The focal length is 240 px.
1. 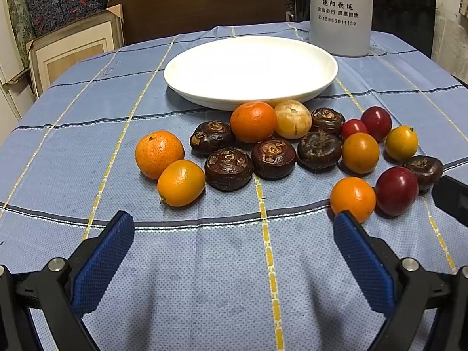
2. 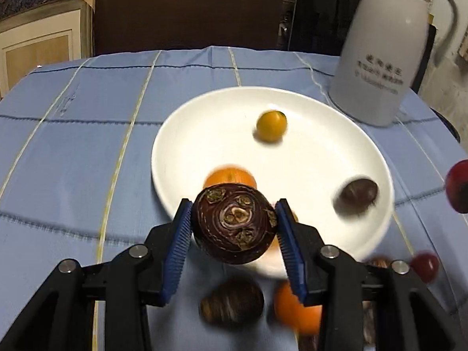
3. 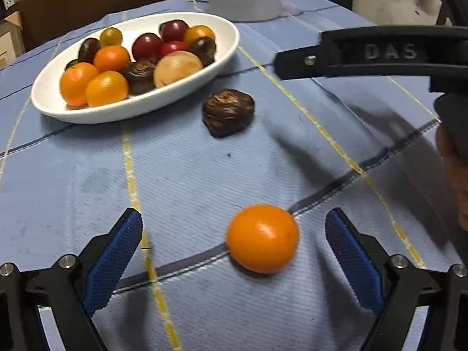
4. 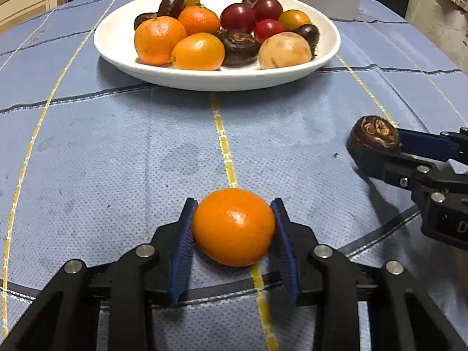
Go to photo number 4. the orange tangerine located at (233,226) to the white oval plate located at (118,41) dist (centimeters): 23
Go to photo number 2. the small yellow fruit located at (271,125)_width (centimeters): 4
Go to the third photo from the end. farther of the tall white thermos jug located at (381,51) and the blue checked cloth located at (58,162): tall white thermos jug
